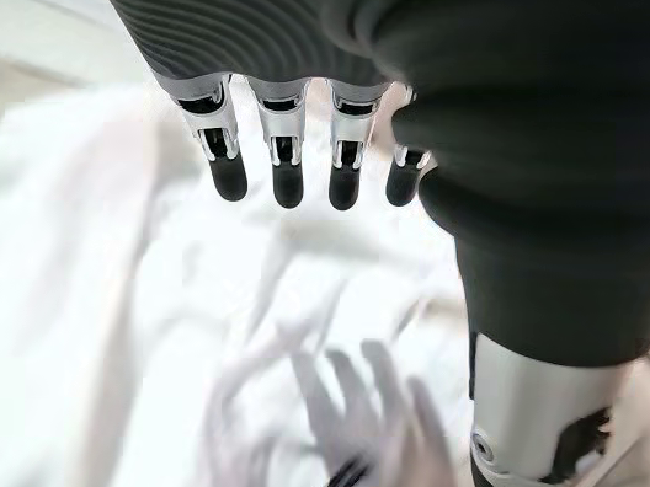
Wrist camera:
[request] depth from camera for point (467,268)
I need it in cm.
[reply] 6.9 cm
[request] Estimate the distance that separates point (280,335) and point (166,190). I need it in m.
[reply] 0.145 m
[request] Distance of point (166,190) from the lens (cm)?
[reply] 28.6 cm
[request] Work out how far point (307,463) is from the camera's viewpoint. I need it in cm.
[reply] 18.4 cm
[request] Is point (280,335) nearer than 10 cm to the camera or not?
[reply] no
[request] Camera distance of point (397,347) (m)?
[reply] 0.256 m
